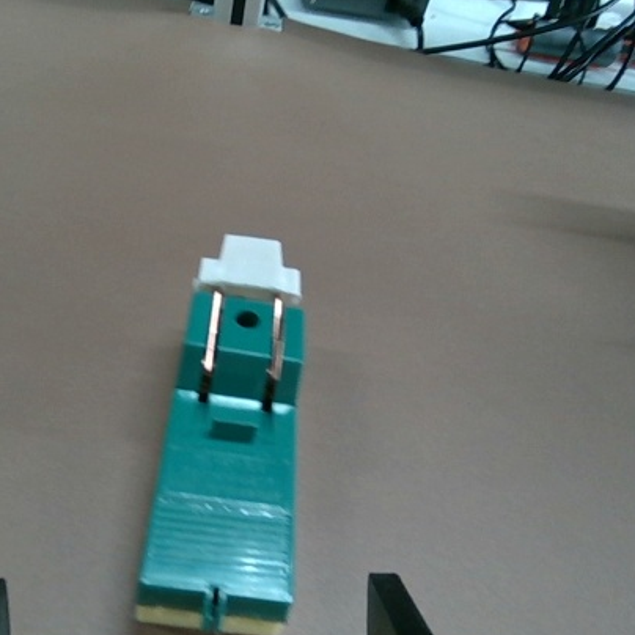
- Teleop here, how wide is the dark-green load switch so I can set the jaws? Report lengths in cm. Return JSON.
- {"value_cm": 4.1}
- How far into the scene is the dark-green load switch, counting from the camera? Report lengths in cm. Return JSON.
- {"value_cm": 16.9}
